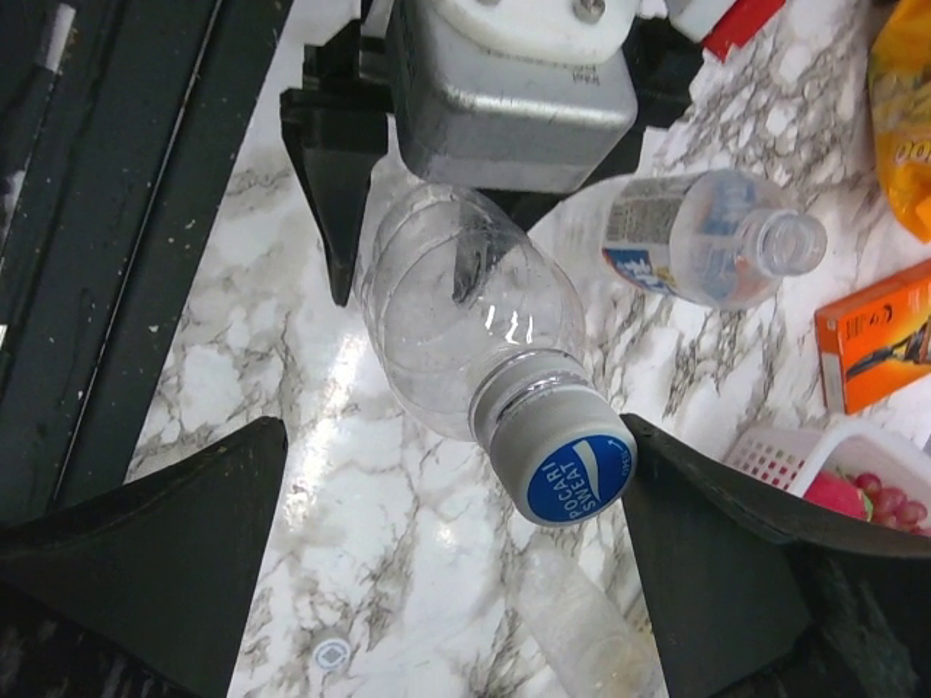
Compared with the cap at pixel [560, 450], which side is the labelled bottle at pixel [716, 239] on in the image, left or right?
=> right
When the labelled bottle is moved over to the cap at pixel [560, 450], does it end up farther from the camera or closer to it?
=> closer
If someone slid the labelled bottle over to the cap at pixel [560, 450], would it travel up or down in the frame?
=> down
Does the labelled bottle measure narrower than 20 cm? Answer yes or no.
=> Yes
